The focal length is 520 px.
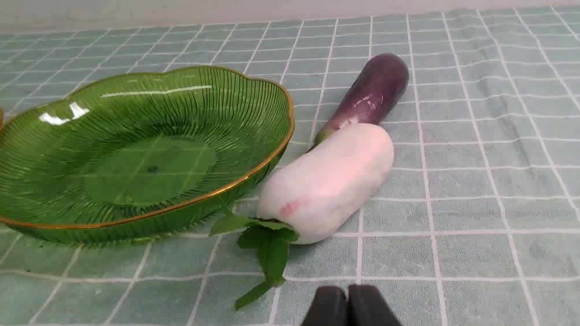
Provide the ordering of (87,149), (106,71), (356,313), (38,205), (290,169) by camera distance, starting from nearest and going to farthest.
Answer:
(356,313), (290,169), (38,205), (87,149), (106,71)

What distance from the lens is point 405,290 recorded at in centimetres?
30.4

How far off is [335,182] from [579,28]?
469 mm

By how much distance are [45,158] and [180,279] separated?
20.5 centimetres

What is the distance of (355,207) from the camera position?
1.147 feet

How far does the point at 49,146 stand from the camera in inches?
18.73

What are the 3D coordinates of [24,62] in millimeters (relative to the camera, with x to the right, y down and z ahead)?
(-349, -132, 730)

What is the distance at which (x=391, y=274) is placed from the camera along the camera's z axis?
0.316 m

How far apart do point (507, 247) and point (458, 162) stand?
0.105m

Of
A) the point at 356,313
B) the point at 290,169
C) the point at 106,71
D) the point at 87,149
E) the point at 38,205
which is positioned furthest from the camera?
the point at 106,71

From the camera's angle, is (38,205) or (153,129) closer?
(38,205)

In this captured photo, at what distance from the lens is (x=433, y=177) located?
39.9cm

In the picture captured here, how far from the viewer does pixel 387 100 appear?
0.466m

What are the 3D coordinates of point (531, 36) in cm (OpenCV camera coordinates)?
(28.9, -15.2, 61.7)

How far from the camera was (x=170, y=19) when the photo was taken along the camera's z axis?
803 mm

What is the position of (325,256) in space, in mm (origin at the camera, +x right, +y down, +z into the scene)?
(23, 61, 338)

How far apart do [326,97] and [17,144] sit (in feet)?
0.925

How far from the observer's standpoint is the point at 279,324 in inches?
11.56

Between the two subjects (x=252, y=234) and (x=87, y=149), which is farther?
(x=87, y=149)

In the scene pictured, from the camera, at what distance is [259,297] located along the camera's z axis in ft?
1.027

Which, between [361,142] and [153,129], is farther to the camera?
[153,129]

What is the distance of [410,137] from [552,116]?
130 millimetres

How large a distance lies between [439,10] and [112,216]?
53.9 cm
